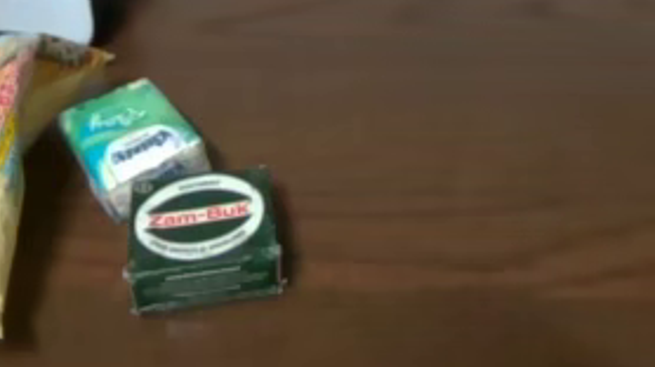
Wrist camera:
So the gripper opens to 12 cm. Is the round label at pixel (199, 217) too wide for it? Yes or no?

no

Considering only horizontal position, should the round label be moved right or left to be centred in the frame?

right

